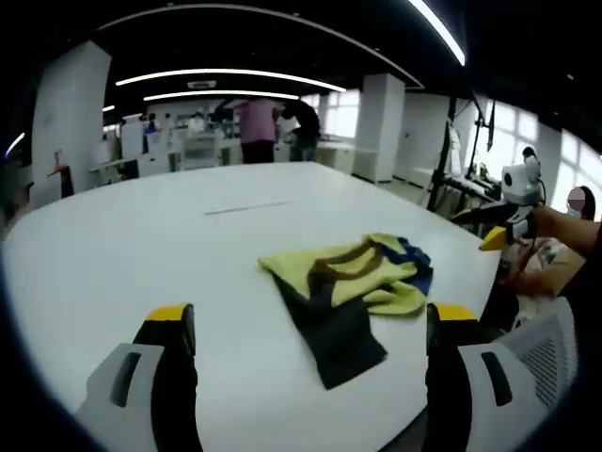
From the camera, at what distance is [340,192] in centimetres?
75.1

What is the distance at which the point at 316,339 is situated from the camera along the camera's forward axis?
0.203 meters

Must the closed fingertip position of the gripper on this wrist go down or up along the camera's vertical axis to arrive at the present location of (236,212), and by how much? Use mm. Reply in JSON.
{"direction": "up", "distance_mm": 75}

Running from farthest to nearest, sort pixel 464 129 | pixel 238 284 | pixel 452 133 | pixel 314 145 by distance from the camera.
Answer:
pixel 464 129 → pixel 314 145 → pixel 452 133 → pixel 238 284

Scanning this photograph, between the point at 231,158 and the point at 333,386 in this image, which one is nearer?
the point at 333,386

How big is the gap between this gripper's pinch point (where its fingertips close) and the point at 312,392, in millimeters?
127

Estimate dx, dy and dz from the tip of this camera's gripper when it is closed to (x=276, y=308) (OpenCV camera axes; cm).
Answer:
(-4.3, 6.7, 12.7)

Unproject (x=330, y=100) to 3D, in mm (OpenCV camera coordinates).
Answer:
(653, -3717, 5328)

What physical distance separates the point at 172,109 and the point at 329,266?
682.3 centimetres

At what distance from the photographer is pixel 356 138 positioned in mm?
4590

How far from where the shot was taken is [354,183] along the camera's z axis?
913 millimetres

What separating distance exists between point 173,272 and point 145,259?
0.281 feet

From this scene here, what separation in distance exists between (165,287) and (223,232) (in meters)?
0.192

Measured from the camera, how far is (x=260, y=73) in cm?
409.0

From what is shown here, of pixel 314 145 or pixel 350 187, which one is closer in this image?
pixel 350 187

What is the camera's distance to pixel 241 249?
0.366 meters

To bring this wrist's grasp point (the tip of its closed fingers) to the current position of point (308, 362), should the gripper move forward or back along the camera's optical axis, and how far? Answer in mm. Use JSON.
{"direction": "forward", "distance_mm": 59}

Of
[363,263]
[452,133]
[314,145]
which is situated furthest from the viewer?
[314,145]

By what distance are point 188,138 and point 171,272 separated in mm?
2173

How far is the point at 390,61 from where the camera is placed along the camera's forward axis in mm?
2755

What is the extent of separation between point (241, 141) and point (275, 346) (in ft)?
7.464

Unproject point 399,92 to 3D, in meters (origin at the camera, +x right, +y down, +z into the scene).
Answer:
(2.182, -3.120, 3.764)

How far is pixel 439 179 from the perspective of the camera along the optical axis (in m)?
0.771

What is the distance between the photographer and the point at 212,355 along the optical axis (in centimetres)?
16.9

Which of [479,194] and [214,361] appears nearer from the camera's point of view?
[214,361]

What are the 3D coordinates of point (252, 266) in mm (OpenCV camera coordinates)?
(-96, 75, 325)

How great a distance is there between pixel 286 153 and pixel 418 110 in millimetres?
3901
